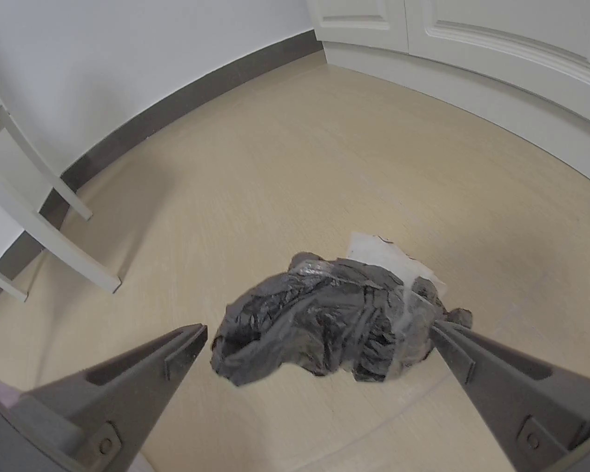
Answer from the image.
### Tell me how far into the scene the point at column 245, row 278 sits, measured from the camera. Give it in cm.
That's 30.0 cm.

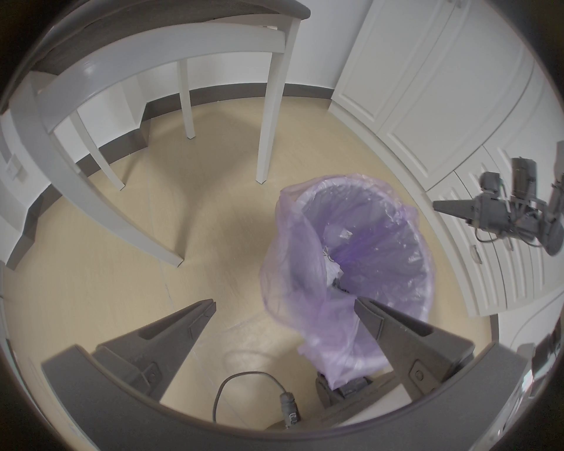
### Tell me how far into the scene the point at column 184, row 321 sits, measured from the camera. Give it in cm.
That's 6.1 cm.

